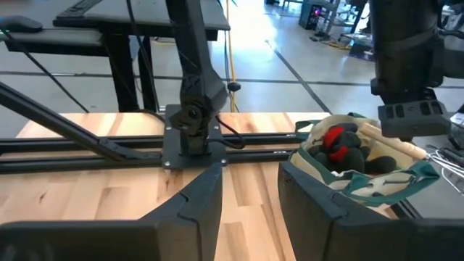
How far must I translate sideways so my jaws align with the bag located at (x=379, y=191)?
19.5cm right
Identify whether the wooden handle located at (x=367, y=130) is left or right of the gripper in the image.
right
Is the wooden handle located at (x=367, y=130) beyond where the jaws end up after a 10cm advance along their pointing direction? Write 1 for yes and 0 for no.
1
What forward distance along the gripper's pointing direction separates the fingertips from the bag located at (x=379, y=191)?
~17.7cm
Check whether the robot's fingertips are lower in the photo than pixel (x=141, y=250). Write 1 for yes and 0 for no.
0
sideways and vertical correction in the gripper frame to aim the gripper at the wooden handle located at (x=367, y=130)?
23.1cm right; 8.7cm down
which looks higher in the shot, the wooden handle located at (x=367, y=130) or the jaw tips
the wooden handle located at (x=367, y=130)
